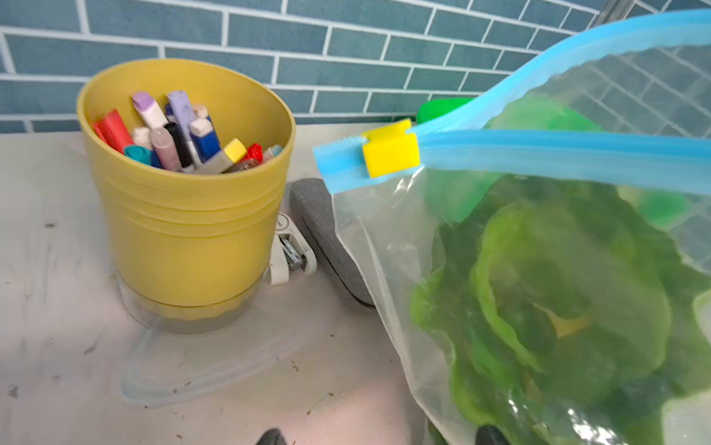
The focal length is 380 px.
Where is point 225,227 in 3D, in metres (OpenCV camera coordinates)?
(-0.075, 0.002, 0.229)

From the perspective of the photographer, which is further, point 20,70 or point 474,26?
point 474,26

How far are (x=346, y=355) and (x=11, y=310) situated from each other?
243 millimetres

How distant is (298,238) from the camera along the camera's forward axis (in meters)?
0.361

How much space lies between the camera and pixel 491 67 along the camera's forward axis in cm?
66.8

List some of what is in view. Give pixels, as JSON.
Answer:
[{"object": "yellow slider", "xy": [390, 152]}]

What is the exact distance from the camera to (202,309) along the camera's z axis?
27.7cm

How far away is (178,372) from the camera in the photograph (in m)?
0.286

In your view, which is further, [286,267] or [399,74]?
[399,74]

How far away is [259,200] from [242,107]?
0.296ft

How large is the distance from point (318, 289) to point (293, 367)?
0.240ft

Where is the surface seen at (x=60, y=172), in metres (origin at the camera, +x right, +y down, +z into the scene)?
(-0.274, -0.045, 0.375)

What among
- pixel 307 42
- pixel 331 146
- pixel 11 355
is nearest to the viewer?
pixel 331 146

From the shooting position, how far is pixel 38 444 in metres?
0.242

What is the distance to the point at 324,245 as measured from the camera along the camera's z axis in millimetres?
362

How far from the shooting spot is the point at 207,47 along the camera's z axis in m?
0.429

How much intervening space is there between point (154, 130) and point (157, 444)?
0.611 ft

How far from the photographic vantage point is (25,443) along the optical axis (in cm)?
24.0
